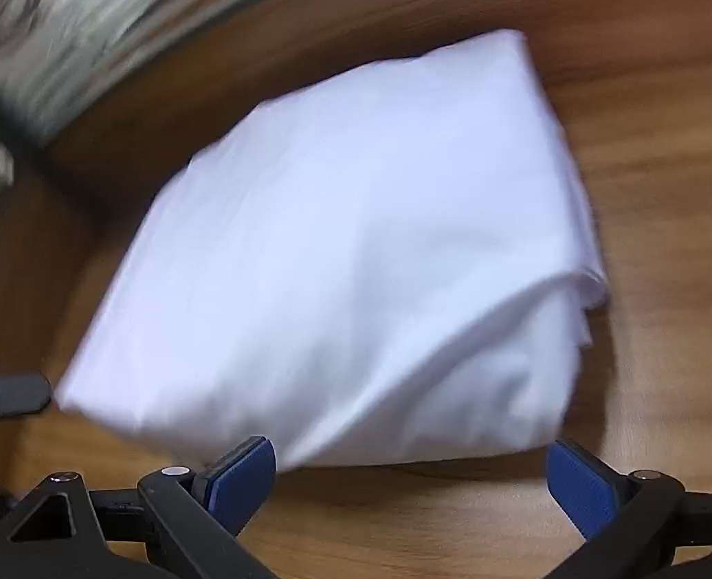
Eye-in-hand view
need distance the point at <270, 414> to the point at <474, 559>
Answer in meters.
Somewhere around 0.101 m.

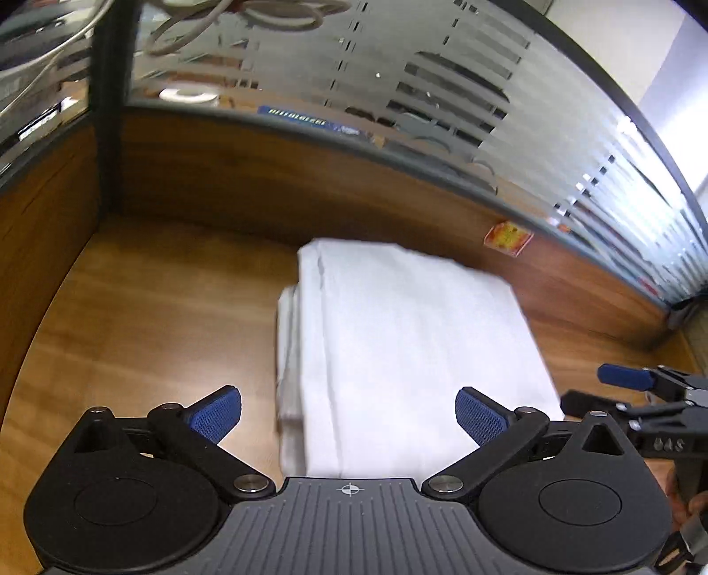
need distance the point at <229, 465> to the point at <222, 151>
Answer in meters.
Somewhere around 0.301 m.

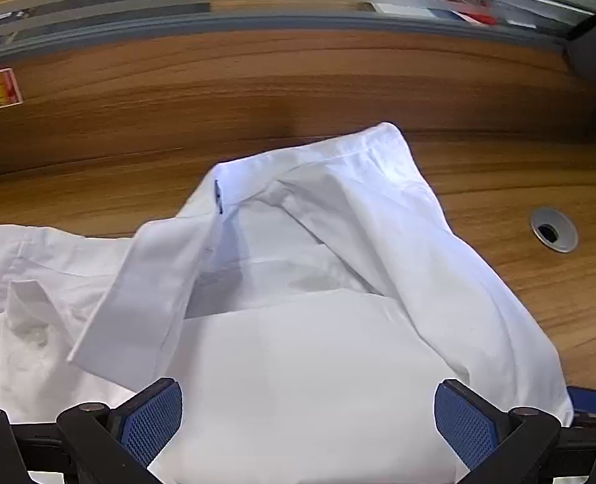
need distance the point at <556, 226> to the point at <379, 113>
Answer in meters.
Somewhere around 0.228 m.

